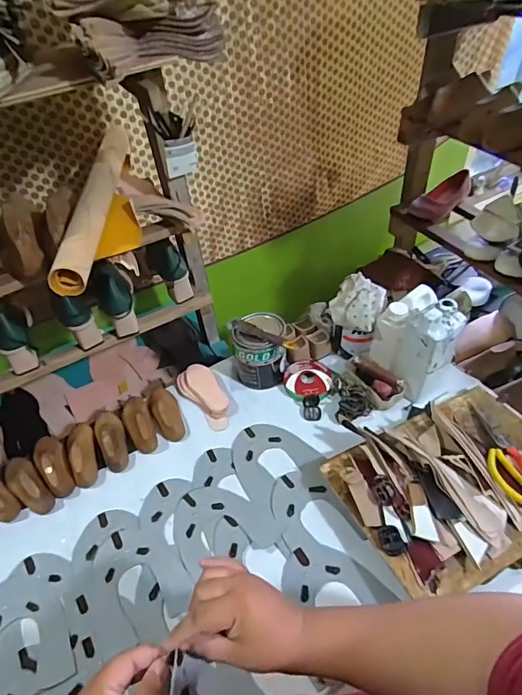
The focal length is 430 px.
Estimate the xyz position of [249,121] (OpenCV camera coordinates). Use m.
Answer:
(-0.031, -0.596, 1.129)

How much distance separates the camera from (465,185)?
1.186 metres

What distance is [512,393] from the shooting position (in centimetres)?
93.9

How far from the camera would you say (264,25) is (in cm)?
100.5

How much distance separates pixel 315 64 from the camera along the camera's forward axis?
3.709 ft

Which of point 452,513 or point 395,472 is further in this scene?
point 395,472

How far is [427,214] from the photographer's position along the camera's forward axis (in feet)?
3.526

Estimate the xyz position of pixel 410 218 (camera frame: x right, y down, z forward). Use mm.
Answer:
(391, -339, 1123)

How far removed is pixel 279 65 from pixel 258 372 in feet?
2.592

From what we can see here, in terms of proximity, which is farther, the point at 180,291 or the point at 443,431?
the point at 180,291

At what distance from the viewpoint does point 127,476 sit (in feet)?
2.578

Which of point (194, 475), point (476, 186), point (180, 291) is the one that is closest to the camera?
point (194, 475)

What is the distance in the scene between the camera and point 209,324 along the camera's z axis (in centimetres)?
114.1

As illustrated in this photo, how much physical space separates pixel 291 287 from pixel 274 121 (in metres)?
0.525

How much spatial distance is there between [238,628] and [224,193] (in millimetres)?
1084

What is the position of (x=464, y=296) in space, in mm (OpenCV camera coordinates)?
(530, -132, 1118)

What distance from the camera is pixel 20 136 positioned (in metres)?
0.891

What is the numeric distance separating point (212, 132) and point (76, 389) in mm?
754

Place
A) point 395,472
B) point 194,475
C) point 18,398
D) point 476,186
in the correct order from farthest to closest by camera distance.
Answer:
point 476,186
point 18,398
point 194,475
point 395,472

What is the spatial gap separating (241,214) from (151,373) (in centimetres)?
55.0

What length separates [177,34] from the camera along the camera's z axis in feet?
1.979

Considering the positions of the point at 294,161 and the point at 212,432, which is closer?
the point at 212,432

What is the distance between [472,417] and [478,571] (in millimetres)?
287
